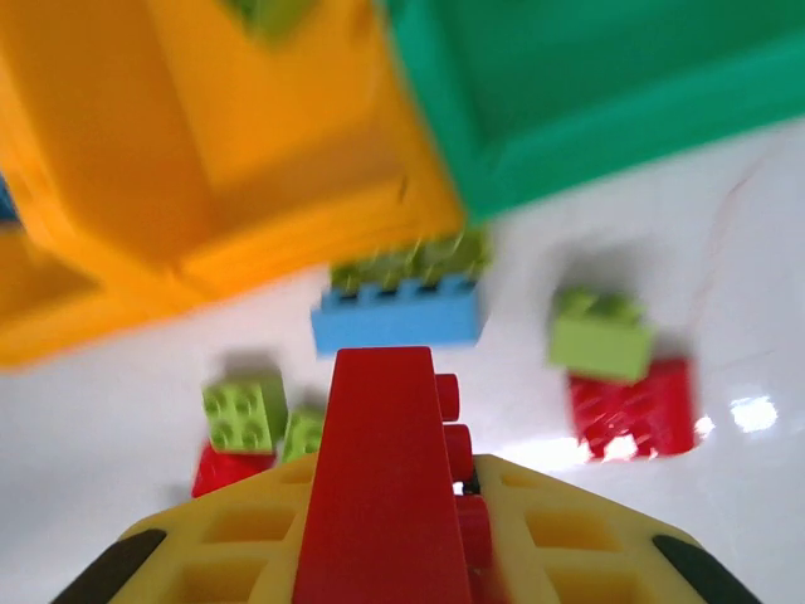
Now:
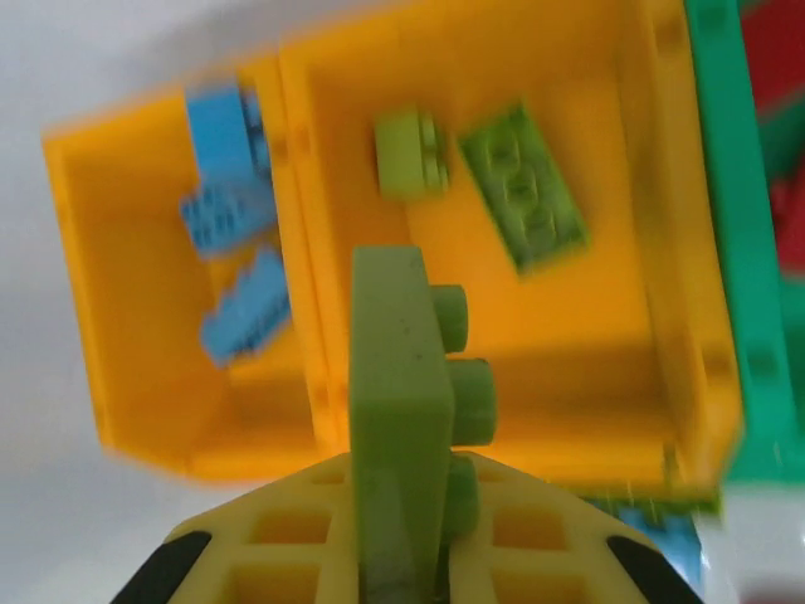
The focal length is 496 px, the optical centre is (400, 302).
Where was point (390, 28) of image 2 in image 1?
out of view
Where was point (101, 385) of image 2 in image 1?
out of view
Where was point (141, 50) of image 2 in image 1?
out of view
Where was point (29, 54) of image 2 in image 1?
out of view
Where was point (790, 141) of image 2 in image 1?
out of view
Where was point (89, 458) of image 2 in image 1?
out of view
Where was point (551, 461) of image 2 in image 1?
[301, 228]
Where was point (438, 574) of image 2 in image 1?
on the gripper
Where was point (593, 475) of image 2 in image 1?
[343, 232]
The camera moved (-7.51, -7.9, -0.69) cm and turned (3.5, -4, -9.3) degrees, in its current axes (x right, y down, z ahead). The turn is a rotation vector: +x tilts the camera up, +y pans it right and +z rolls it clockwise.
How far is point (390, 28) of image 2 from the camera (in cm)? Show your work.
Match in image 1: out of view, so can't triangulate
Depth by eye ≈ 15.6 cm
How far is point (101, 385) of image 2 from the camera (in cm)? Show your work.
Match in image 1: out of view, so can't triangulate
Depth by eye ≈ 21.4 cm
